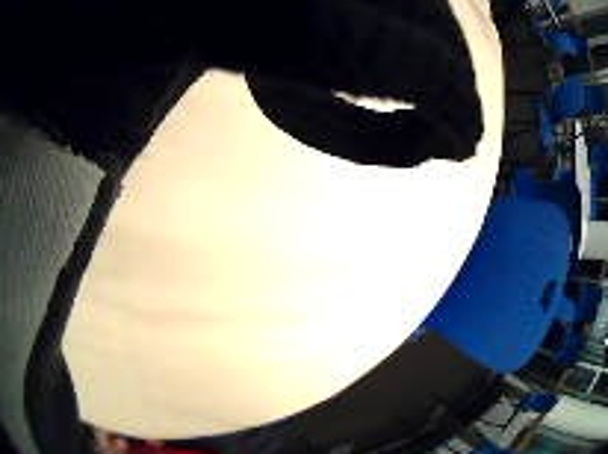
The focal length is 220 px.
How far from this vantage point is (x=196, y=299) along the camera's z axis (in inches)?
5.97

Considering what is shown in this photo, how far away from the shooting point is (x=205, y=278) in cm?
15.2

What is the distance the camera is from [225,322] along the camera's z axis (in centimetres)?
16.2

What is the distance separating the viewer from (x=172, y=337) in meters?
0.148

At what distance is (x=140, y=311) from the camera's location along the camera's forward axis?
13.7 centimetres

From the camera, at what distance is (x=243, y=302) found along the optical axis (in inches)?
6.50

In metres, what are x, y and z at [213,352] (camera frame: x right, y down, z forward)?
(-0.074, 0.103, 0.162)

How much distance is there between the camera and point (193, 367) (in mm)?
157

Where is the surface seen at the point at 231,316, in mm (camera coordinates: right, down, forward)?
(-56, 70, 163)

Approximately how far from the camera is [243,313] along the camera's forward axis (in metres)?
0.166

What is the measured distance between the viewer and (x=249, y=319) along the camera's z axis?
6.64 inches
